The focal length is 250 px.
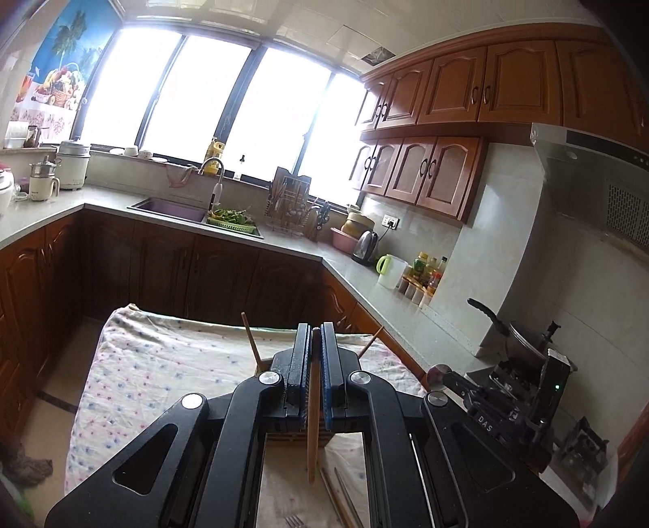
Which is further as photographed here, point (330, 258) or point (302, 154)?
point (302, 154)

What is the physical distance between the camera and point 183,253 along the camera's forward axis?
1195 millimetres

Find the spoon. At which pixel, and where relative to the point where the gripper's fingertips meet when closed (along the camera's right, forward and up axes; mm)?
(440, 372), offset (161, 132, -97)

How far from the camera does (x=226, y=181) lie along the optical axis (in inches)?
63.79

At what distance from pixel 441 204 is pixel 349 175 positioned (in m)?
1.029

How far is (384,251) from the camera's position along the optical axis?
1817 mm

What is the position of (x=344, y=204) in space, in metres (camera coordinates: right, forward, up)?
(0.294, 2.181, 0.558)

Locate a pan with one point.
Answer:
(524, 345)

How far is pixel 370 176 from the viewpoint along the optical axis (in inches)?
65.10

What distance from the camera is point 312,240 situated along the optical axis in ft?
5.926

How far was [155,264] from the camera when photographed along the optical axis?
1163 mm

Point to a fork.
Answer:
[294,520]

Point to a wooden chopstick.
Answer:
[313,423]

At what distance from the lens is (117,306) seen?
1.148 metres

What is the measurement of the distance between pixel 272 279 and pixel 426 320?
85.0cm

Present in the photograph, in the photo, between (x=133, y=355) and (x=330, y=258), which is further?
(x=330, y=258)

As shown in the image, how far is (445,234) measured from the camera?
1.336m

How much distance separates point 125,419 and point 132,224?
110.6 cm

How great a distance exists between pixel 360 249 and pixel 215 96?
164.1 cm

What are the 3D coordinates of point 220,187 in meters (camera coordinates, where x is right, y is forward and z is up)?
(-0.603, 1.525, 0.520)

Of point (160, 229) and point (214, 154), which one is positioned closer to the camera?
point (160, 229)
